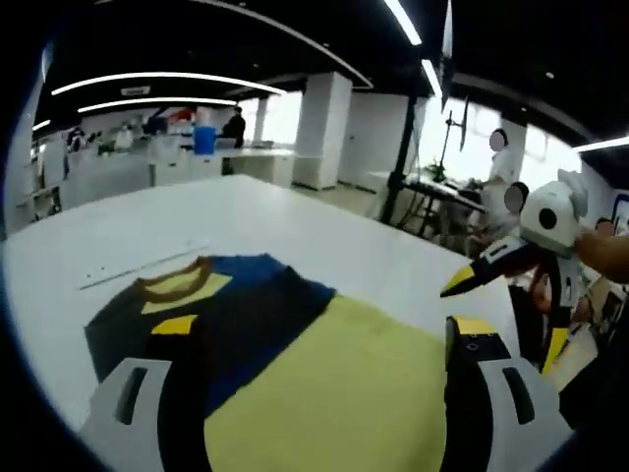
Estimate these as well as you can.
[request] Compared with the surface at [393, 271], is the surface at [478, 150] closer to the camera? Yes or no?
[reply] no
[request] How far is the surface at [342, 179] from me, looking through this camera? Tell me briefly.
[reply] About 5.07 m.
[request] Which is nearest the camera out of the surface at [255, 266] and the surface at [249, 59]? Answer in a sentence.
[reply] The surface at [255, 266] is the nearer one.
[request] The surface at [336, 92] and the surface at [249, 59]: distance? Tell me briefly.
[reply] ~2.02 m
